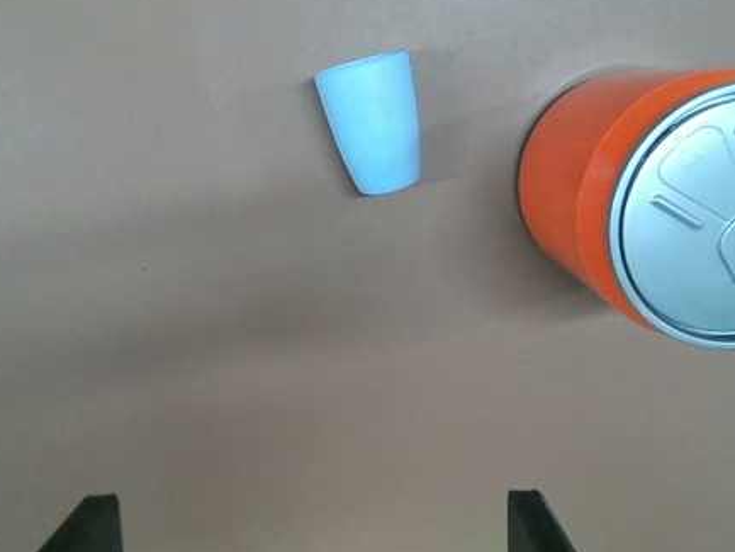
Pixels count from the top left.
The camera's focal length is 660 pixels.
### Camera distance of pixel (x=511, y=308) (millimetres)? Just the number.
619

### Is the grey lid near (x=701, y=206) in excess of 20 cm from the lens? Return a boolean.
True

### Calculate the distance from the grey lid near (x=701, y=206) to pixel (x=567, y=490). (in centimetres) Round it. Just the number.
38

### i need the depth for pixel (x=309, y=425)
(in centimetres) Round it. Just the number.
65

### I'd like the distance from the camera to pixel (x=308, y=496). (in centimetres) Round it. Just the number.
68

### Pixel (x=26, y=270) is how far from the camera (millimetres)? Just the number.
605

